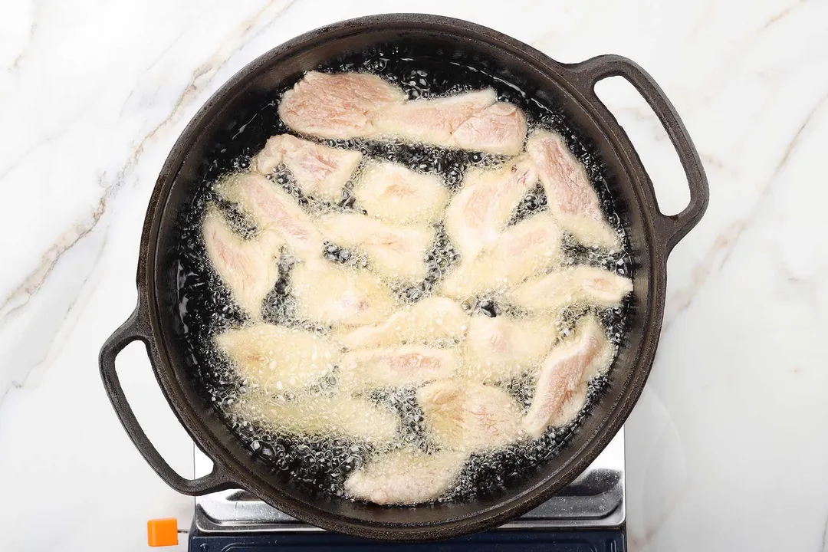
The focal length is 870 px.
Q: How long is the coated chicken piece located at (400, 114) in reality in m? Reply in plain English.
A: Probably 0.155 m.
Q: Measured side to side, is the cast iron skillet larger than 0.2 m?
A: Yes
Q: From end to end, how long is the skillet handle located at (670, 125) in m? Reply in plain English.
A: Somewhere around 0.106 m.
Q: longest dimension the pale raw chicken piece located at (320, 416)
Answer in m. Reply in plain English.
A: Approximately 0.104 m.
